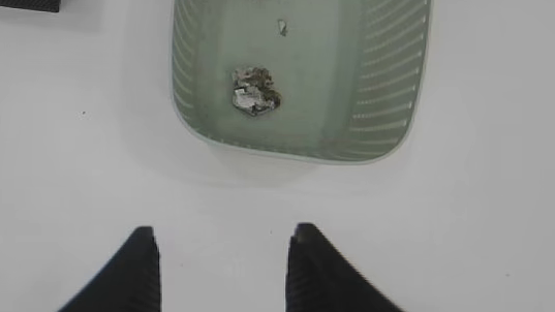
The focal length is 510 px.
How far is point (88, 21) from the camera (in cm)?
39.4
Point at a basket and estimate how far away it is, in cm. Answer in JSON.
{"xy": [346, 64], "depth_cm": 40.0}
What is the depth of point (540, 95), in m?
0.411
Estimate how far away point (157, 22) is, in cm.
39.8
